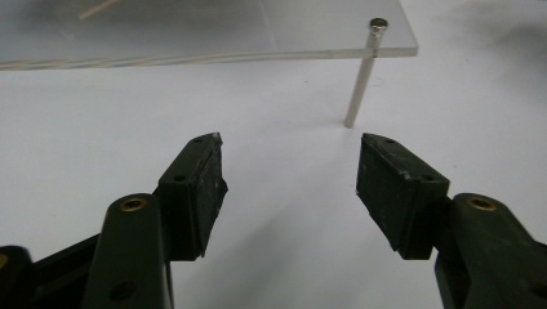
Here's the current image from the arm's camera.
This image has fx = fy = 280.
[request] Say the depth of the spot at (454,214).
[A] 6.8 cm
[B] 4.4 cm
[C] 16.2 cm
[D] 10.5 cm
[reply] A
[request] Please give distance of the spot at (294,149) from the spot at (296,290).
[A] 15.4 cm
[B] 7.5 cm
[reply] B
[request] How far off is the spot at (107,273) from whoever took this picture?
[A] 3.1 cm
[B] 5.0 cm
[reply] B
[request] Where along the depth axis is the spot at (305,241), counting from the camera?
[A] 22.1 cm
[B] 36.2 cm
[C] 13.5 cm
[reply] C
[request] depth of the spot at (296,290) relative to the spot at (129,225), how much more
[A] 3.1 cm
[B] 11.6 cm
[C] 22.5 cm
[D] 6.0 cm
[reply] D
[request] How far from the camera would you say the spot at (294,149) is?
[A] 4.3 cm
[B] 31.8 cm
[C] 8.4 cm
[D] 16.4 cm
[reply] D
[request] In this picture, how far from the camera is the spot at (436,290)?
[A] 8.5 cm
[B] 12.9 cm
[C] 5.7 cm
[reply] B
